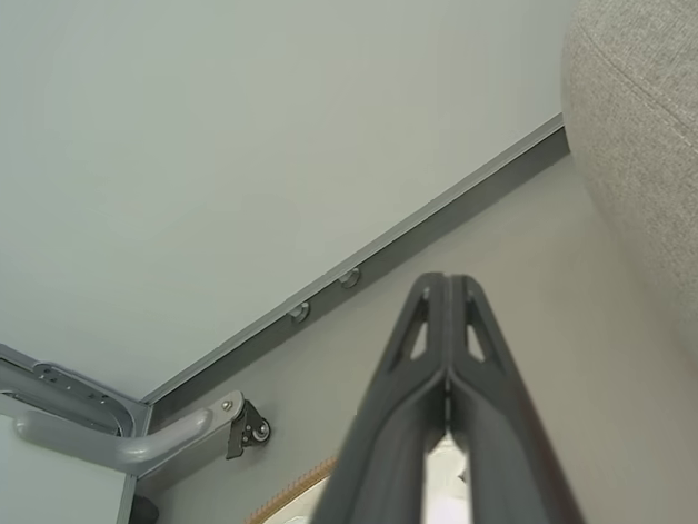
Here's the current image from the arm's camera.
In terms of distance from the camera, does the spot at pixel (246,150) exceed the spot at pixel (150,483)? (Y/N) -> N
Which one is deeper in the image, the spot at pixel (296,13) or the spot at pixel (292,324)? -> the spot at pixel (292,324)
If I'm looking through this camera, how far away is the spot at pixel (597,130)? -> about 29.5 cm
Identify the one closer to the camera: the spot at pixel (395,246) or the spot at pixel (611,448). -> the spot at pixel (611,448)
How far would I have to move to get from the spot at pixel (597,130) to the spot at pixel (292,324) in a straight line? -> about 69.1 cm
